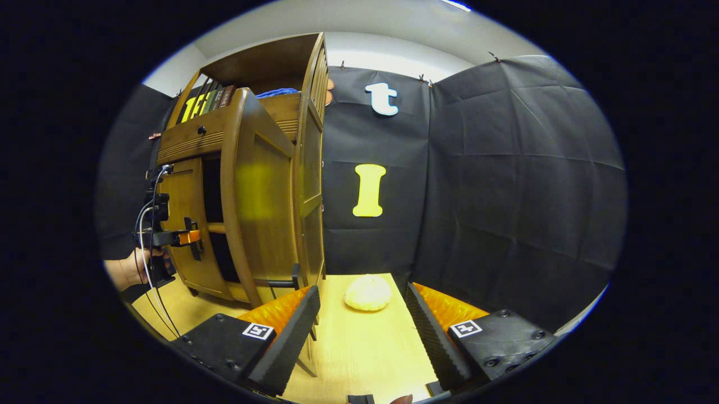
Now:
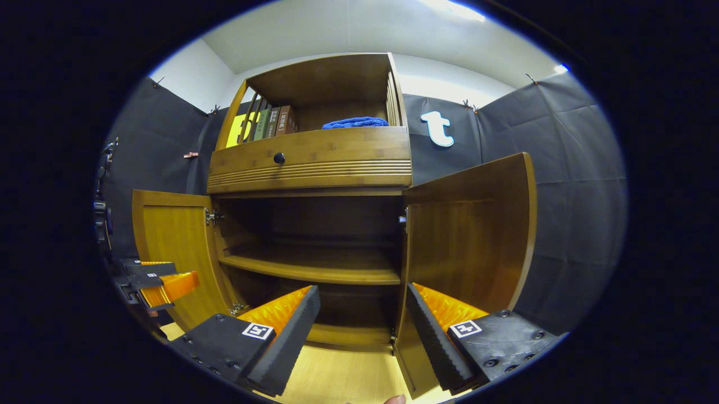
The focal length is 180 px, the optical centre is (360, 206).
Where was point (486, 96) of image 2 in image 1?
[446, 72]
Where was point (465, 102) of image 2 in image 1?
[420, 76]
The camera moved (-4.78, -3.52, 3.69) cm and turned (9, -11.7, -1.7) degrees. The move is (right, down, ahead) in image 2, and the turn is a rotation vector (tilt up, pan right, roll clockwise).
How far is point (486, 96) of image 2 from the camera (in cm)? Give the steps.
Same point in image 1: (446, 72)
Lens distortion: too large to triangulate
Estimated depth ≈ 64.1 cm
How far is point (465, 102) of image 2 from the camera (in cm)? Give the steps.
Same point in image 1: (420, 76)
Lens distortion: too large to triangulate
Estimated depth ≈ 62.7 cm
